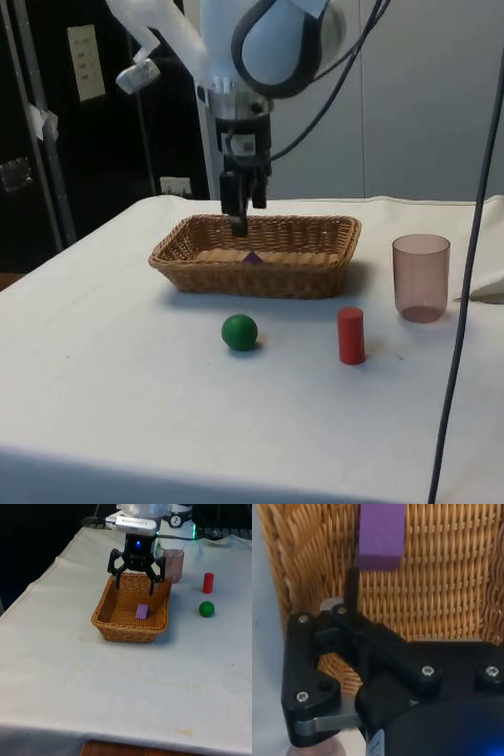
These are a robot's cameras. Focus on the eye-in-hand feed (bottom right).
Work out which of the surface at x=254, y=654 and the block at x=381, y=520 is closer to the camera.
The block at x=381, y=520 sits closer.
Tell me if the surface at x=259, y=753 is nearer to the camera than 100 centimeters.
yep
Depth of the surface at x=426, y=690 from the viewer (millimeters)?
Estimated at 132 millimeters.
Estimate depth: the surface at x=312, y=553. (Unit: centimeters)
It's about 29.4 centimeters away.
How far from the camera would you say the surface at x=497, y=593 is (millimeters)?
346 millimeters, roughly.
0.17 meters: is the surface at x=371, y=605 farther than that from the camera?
yep
